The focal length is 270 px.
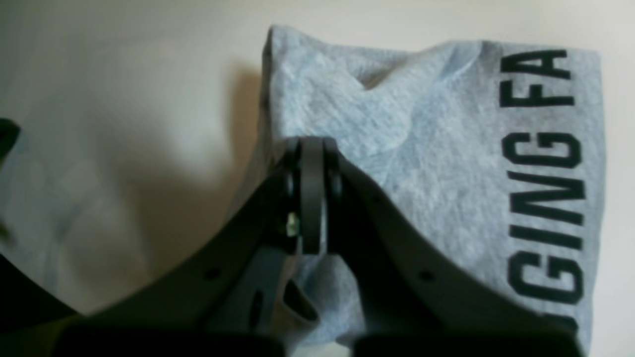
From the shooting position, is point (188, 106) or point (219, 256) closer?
point (219, 256)

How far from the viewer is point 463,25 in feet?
0.60

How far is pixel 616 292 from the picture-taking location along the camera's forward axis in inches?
6.13

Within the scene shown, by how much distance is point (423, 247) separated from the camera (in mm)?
65

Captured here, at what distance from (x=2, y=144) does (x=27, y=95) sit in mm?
44

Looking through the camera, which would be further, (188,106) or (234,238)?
(188,106)

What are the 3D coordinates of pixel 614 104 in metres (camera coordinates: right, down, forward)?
(0.185, -0.046, 0.167)

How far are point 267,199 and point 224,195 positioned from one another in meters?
0.12

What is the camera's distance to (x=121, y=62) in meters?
0.21

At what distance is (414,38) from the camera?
7.37 inches

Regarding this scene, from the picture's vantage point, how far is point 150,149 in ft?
0.66

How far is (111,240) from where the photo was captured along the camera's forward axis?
19.7 cm

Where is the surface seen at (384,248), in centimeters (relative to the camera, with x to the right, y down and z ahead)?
(1.6, 1.7, 6.5)

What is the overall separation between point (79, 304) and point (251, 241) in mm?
216

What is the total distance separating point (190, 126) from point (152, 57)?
0.07 meters

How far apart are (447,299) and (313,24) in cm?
20.1

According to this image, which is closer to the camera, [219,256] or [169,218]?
[219,256]

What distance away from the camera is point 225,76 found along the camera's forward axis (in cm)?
20.1

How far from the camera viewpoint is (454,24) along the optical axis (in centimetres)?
18.5

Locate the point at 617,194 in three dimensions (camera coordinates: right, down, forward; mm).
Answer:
(181, 10, 161)

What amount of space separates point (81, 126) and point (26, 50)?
0.10 meters
